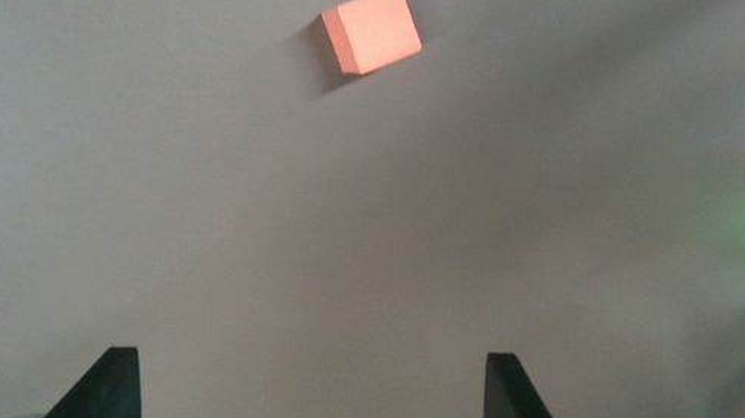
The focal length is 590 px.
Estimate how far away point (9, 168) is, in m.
0.493
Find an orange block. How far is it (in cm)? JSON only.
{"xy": [373, 35], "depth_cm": 49.2}
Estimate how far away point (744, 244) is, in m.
0.724
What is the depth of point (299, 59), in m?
0.541
